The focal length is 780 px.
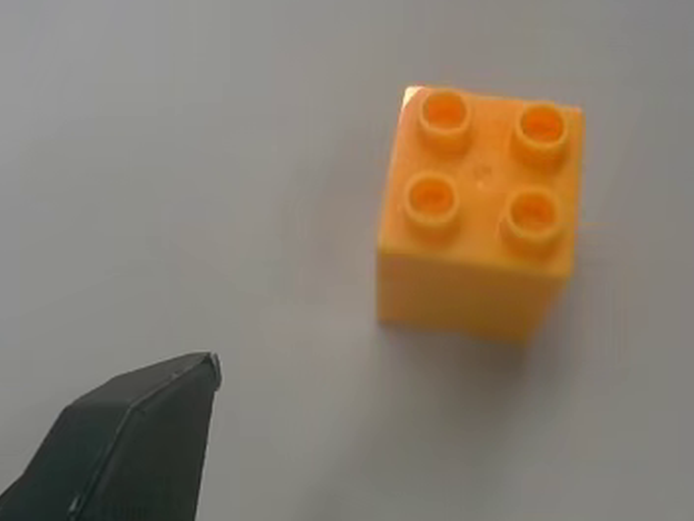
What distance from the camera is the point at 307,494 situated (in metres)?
0.14

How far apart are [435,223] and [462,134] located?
1.6cm

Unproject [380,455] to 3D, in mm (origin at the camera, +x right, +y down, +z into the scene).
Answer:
(6, 36, 139)

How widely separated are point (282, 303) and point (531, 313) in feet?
0.16

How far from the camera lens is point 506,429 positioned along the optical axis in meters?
0.14

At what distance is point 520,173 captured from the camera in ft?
0.41

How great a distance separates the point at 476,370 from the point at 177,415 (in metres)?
0.07

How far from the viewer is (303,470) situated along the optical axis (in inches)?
5.48

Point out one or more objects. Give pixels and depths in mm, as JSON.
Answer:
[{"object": "orange-yellow cube", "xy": [476, 234], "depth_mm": 120}]

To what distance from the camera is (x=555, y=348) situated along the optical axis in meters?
0.14

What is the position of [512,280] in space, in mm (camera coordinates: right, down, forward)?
(26, 3, 121)

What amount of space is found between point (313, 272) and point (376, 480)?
4.3cm

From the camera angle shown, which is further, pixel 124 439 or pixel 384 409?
pixel 384 409

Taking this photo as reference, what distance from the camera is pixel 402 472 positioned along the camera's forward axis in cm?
13.8

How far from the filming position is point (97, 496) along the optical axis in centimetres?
6.5

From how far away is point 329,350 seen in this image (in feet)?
0.49
